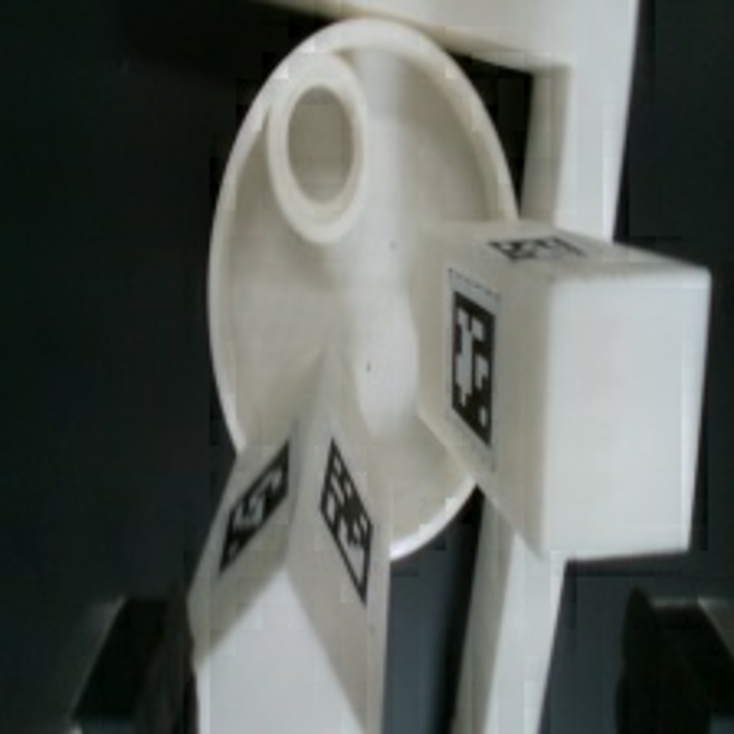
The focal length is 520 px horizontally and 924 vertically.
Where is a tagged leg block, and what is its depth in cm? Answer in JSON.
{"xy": [578, 394], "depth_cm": 10.7}
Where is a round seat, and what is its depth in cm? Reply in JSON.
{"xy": [329, 362], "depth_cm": 15.0}
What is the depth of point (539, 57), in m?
0.162
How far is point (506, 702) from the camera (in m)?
0.188
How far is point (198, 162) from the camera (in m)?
0.180
